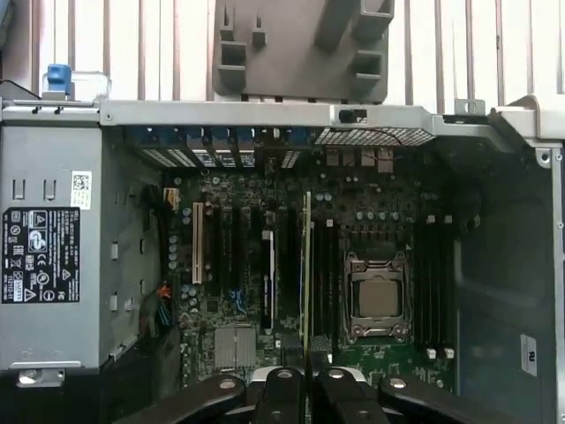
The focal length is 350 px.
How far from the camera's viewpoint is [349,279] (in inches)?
15.32

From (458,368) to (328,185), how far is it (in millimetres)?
253

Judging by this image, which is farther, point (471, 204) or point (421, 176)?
point (421, 176)

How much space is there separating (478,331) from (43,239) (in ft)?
1.301

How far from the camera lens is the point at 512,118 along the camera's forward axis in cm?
25.6

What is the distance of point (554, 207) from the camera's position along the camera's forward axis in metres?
0.254

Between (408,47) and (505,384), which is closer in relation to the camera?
(505,384)

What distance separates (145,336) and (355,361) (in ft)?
0.742

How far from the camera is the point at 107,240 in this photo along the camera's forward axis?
24.8cm

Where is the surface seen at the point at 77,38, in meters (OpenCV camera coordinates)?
(-0.234, -0.206, 0.398)

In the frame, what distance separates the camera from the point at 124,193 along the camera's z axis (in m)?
0.283

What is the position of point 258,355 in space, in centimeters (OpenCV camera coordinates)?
(-2.5, 15.2, 38.3)

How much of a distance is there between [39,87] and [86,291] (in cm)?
29.1

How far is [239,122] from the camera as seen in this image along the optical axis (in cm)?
23.8

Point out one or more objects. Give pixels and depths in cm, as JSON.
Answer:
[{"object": "CPU socket", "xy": [379, 296], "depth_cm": 38.6}]

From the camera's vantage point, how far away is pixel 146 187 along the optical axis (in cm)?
32.5

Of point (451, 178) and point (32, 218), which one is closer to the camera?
point (32, 218)

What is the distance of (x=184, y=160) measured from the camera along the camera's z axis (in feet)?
1.109
